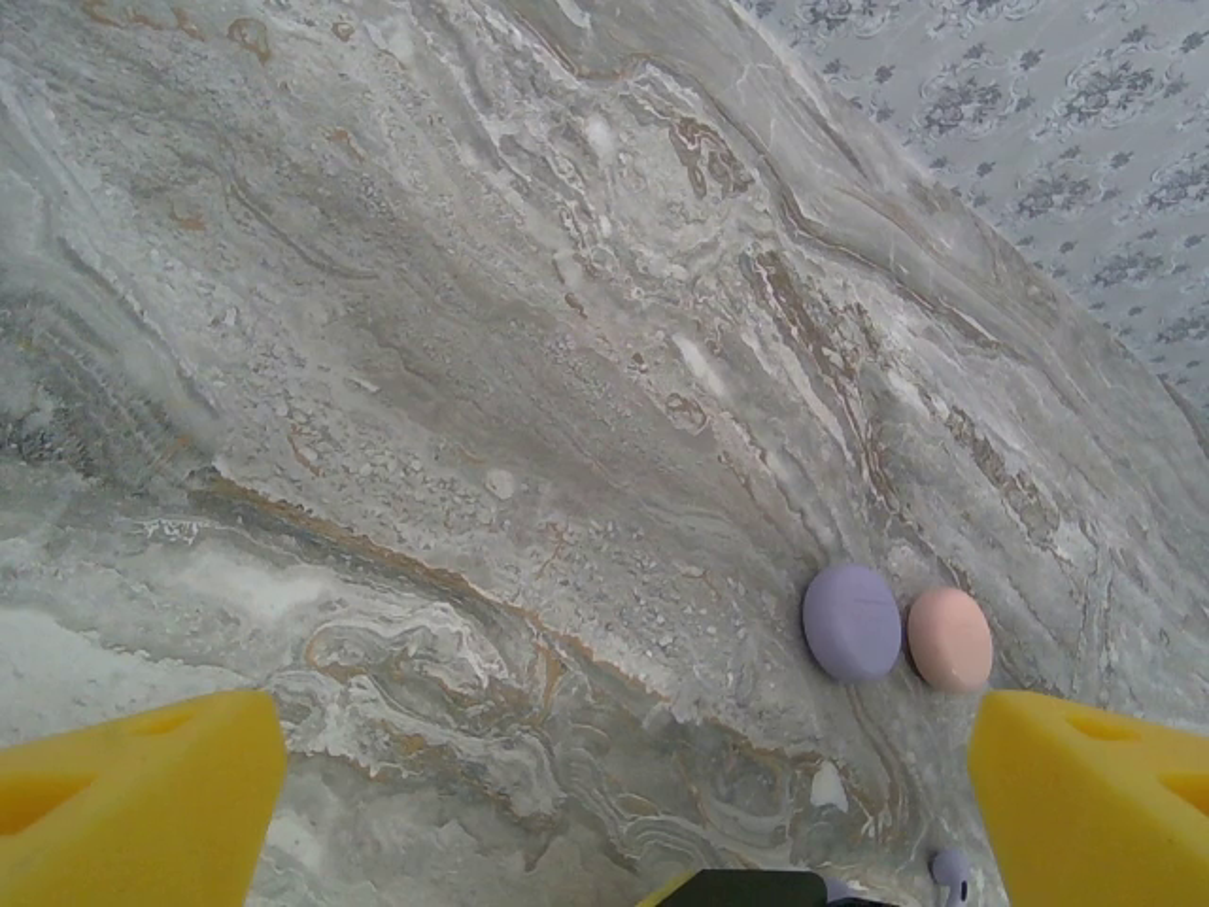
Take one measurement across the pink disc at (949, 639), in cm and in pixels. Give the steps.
True size ≈ 4.7 cm
Opposite edges: (949, 588), (949, 692)
Size in pixels = 692 - 588 = 104 px
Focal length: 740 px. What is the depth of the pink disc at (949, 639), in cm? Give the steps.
Distance from the camera = focal length × true size / size in pixels = 740 × 4.7 / 104 = 33.4 cm
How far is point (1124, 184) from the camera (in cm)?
53.3
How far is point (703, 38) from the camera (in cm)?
39.8
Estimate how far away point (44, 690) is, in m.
0.16
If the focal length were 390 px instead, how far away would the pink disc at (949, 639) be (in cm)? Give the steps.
Distance from the camera = focal length × true size / size in pixels = 390 × 4.7 / 104 = 17.6 cm
